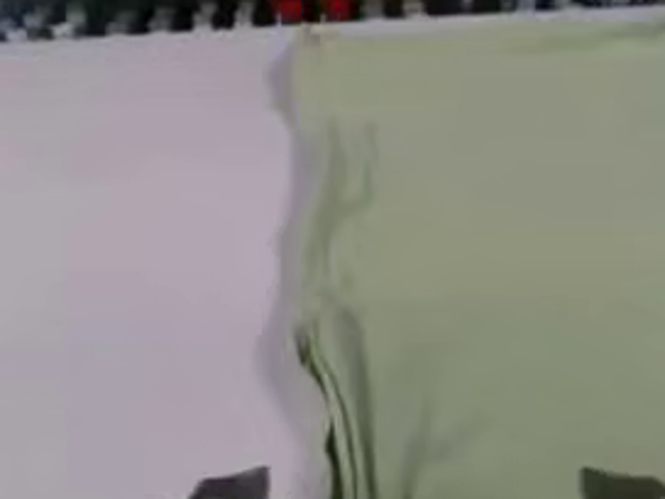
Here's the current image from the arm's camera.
The spot at pixel <546, 91> has a depth from the camera of 51 cm.
The camera is separated from the spot at pixel <350, 397> by 30 cm.
The distance from the camera to the spot at pixel <397, 216> comes out to 40 cm.
The 3D distance between the spot at pixel <397, 216> and the spot at pixel <99, 20> comes to 120 cm.
The image puts the spot at pixel <627, 302> at a depth of 34 cm.
Of the spot at pixel <235, 162> and the spot at pixel <99, 20>, the one with the larger depth is the spot at pixel <99, 20>.
